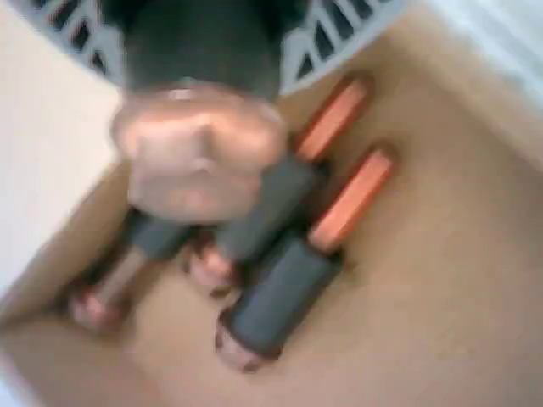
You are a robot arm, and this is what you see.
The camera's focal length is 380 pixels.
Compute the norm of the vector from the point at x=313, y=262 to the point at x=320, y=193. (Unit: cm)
3.3 centimetres

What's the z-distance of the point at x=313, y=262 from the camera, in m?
0.162 metres

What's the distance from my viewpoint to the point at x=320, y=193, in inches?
6.9 inches

